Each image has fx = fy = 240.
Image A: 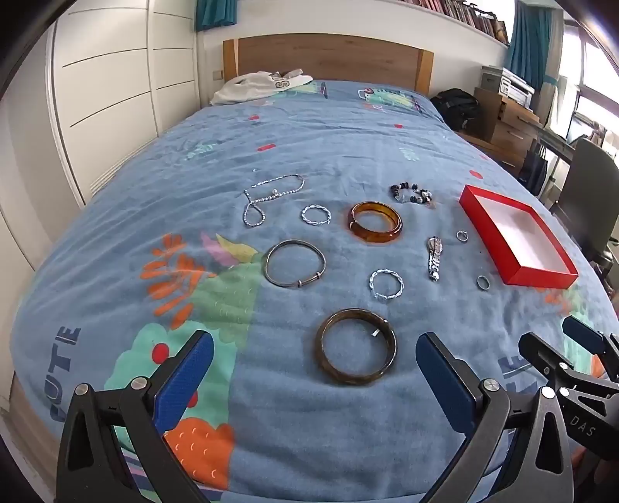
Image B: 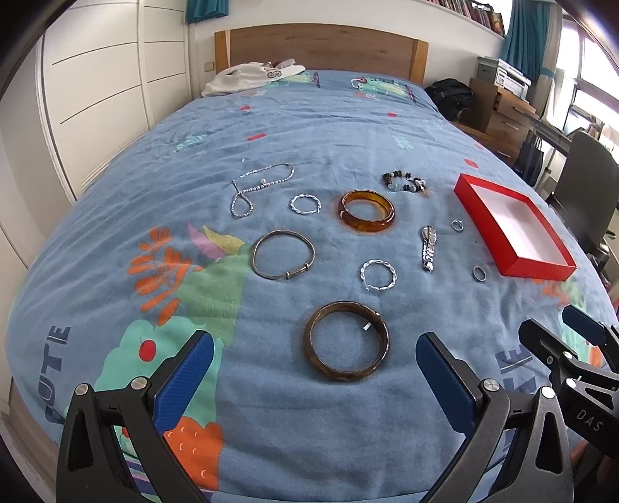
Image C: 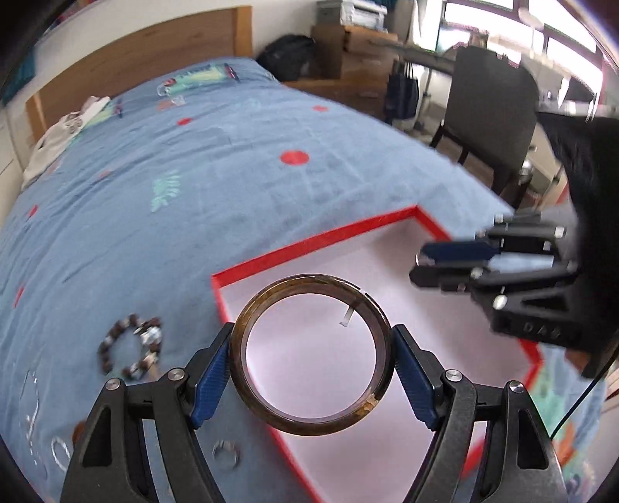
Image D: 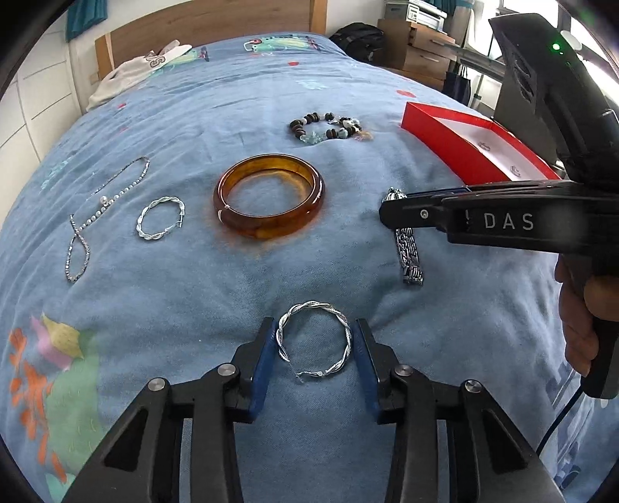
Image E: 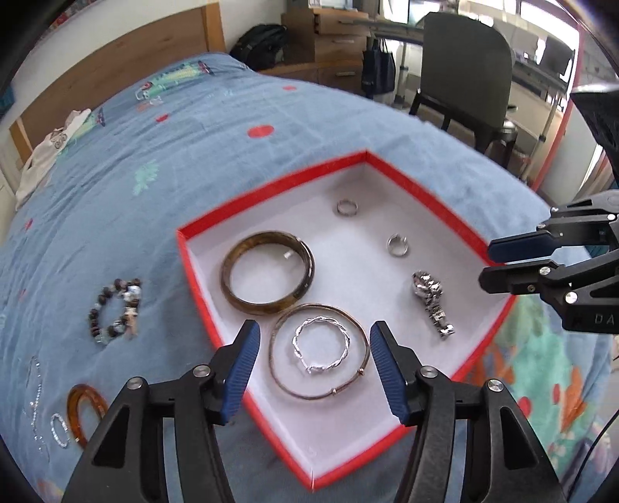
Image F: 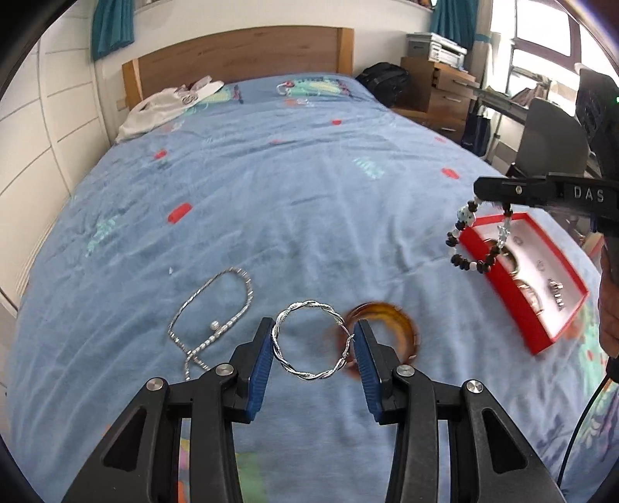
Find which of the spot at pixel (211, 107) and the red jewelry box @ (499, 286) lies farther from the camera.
spot at pixel (211, 107)
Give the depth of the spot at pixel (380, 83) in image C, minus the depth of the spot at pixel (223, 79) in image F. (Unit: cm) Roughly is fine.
21
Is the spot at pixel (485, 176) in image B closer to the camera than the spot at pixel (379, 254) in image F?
nope
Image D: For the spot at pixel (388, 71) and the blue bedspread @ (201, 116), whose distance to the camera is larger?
spot at pixel (388, 71)
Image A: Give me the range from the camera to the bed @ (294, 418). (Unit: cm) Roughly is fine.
16
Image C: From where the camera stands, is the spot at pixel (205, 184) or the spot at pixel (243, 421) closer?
spot at pixel (243, 421)
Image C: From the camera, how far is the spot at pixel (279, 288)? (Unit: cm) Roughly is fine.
11
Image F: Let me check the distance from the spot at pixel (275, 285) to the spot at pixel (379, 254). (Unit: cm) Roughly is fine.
13
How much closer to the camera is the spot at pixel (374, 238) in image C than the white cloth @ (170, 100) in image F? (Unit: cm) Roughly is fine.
58
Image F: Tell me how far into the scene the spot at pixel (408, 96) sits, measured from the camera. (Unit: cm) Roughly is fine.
141
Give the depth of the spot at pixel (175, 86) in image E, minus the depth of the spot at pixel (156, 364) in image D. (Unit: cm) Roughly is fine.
60
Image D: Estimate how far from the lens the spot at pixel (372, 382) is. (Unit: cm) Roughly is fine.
7
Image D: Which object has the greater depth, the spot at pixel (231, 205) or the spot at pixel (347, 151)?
spot at pixel (347, 151)
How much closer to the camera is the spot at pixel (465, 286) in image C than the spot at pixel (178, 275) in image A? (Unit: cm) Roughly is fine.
13
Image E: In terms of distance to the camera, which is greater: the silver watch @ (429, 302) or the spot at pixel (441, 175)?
spot at pixel (441, 175)
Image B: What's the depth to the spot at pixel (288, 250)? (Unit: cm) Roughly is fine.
26
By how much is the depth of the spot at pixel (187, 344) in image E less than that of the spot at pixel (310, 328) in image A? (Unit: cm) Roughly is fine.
7
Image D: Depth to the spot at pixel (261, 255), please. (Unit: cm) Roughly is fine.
13
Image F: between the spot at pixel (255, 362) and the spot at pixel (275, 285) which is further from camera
spot at pixel (275, 285)
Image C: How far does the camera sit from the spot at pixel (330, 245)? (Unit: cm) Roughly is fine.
20
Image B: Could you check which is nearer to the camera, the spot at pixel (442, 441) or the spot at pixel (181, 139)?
spot at pixel (442, 441)
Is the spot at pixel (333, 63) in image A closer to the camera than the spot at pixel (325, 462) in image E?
nope
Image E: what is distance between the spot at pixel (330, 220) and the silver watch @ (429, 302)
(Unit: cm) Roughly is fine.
12
